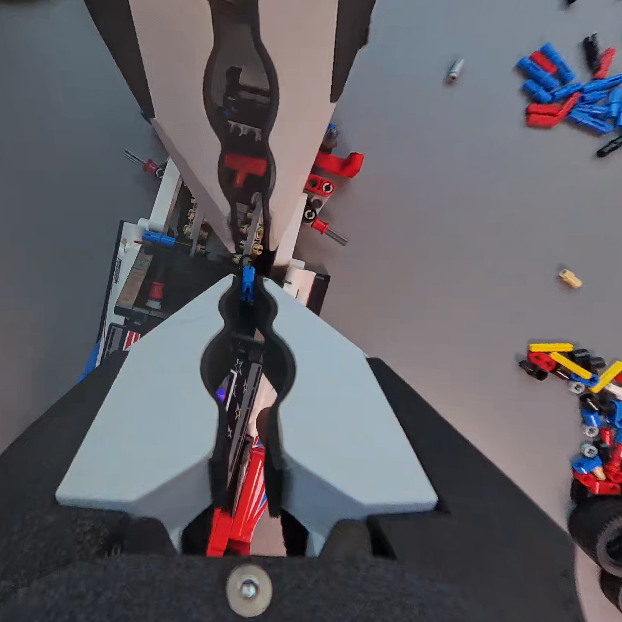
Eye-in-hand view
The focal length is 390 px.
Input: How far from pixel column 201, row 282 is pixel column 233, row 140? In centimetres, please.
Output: 7.9
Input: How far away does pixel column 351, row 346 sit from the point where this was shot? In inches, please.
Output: 4.0
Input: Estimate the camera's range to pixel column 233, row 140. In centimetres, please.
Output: 20.2
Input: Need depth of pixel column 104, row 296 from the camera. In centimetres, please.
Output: 21.5
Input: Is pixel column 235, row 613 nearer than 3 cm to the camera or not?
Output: Nope.
